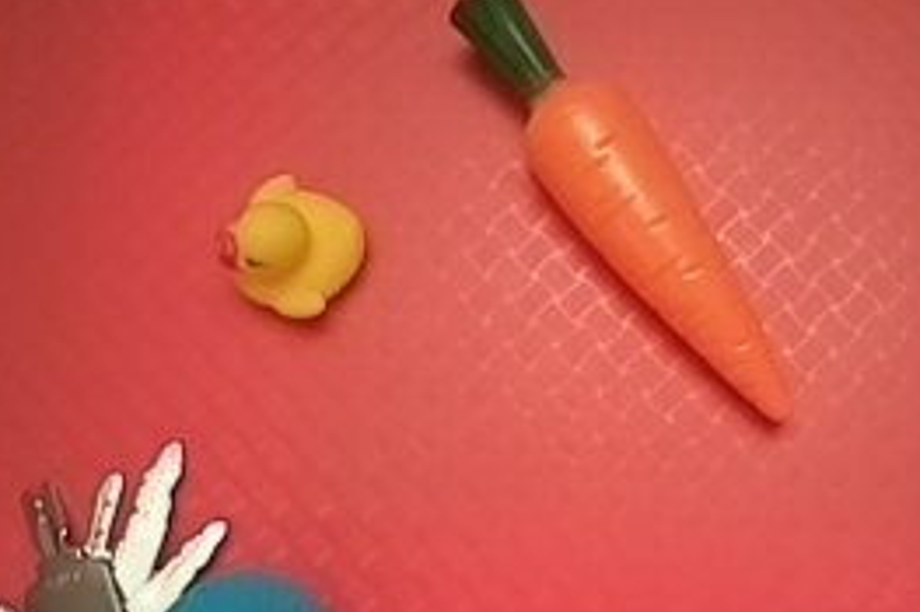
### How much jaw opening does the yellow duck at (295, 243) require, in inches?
About 1.2 in.

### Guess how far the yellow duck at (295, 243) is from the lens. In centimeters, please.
The depth is 27.7 cm.

